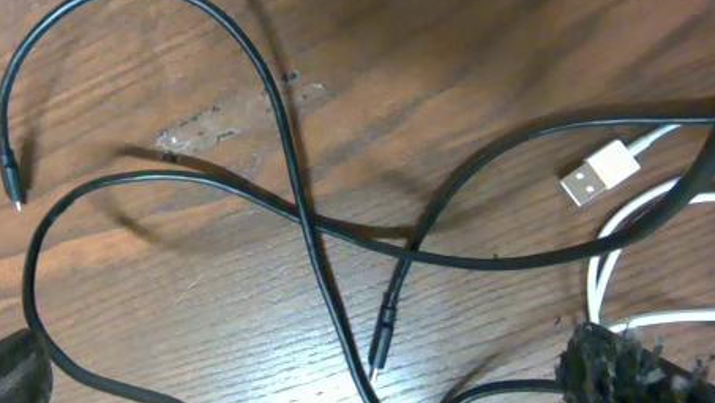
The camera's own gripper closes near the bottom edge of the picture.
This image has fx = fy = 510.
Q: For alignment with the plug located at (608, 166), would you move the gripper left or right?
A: Right.
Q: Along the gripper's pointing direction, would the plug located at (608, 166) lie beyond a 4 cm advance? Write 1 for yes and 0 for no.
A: 1
